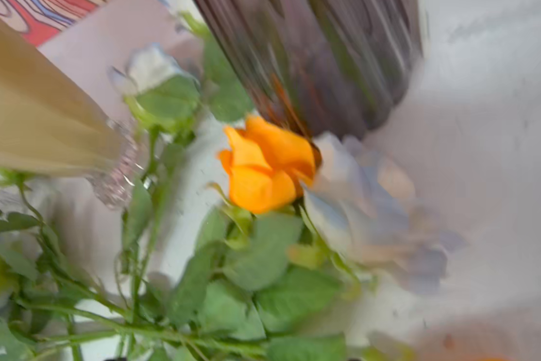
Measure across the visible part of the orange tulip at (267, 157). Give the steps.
True span ≈ 5.5 cm
Opposite edges: (256, 116), (281, 206)
Span in the image = √((281 − 256)² + (206 − 116)²) = 93 px
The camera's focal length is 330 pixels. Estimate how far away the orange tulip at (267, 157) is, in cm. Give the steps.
Distance = focal length × true span / span in the image = 330 × 5.5 / 93 = 19.5 cm
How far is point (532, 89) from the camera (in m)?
0.17
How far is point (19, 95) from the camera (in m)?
0.21
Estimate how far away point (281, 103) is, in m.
0.18
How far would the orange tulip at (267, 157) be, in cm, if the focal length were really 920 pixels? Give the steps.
Distance = focal length × true span / span in the image = 920 × 5.5 / 93 = 54.4 cm
